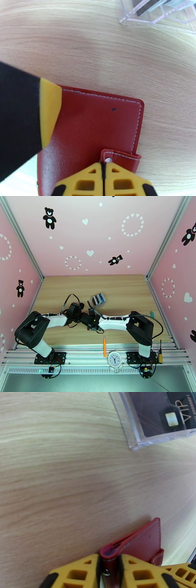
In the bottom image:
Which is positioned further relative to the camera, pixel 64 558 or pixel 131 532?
pixel 131 532

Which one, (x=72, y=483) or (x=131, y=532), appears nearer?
(x=72, y=483)

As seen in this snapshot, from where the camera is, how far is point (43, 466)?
69 mm

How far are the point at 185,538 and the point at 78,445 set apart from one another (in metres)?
0.26

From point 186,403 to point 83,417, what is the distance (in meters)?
0.08

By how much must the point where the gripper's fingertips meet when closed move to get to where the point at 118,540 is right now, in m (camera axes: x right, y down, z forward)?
(0.007, -0.010, 0.012)

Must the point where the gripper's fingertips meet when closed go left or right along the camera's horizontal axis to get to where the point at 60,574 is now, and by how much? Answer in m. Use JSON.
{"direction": "left", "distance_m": 0.030}

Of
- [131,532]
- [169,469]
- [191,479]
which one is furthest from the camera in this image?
[191,479]

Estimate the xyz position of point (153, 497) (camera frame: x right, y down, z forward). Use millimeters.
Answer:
(56, 8, 129)

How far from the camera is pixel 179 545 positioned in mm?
200

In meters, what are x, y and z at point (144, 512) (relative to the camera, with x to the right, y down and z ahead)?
(0.043, 0.021, 0.122)

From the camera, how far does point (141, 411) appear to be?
0.310 feet

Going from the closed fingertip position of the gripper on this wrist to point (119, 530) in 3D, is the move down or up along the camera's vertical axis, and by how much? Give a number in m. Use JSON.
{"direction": "up", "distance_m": 0.018}

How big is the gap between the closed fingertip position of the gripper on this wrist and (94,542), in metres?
0.02

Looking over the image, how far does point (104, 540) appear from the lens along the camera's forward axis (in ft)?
0.32

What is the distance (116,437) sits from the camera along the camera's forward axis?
0.10m

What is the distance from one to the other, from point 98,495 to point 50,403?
0.226 ft

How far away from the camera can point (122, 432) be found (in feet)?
0.33

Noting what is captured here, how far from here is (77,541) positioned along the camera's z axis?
84 mm

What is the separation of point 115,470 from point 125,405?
6.0 centimetres

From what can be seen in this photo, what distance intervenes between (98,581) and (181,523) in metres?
0.18

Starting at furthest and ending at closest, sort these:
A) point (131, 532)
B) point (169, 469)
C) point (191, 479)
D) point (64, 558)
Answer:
1. point (191, 479)
2. point (169, 469)
3. point (131, 532)
4. point (64, 558)

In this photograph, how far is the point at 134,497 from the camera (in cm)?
11.2

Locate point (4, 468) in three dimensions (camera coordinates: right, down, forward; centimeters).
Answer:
(-4.9, -1.1, 5.6)

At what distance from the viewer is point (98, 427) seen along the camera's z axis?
87 millimetres

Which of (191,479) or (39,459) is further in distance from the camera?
(191,479)

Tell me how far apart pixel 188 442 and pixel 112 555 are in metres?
0.23
